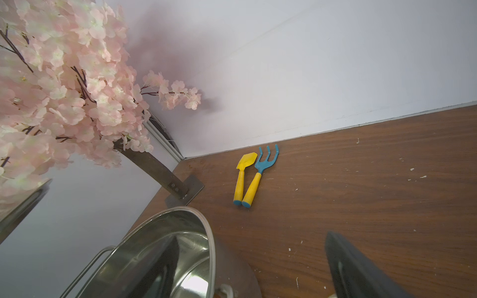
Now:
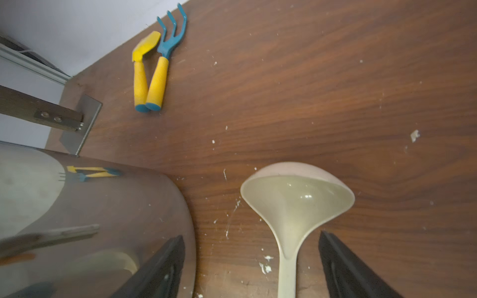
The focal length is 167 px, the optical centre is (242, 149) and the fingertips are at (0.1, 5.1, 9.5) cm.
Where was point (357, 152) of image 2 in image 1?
out of view
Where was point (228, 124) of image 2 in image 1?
[303, 240]
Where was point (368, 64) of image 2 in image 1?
[420, 234]
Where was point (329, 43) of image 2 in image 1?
[387, 207]
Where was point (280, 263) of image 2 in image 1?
out of view
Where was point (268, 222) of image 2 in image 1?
out of view
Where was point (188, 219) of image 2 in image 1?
out of view
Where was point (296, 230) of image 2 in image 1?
out of view
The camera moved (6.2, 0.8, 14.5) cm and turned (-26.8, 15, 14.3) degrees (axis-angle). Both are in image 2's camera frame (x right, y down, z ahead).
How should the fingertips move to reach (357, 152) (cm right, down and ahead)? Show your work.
In image 1: out of view, so can't triangulate
Depth ≈ 16.3 cm
Right of the camera = (x − centre x) × depth ÷ focal length = (357 − 242) × 16.3 ÷ 167 = 11.2 cm
Down from the camera = (y − centre y) × depth ÷ focal length = (152 − 149) × 16.3 ÷ 167 = 0.3 cm
Offset = (right, down, depth) − fingertips = (11.2, 0.3, 16.3) − (0.1, 5.1, 9.5) = (11.1, -4.8, 6.8) cm
Is that point where the fingertips would close? no
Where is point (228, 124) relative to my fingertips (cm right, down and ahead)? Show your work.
In image 1: (303, 240)
Lens distortion: small, but non-square pixels can throw off triangulation
Depth ≈ 24.1 cm
Right of the camera ≈ -2.0 cm
Down from the camera ≈ -3.4 cm
Offset = (right, down, depth) − fingertips = (-2.0, -3.4, 24.1) − (0.1, 5.1, 9.5) = (-2.1, -8.5, 14.6) cm
Is that point where the fingertips would close? no
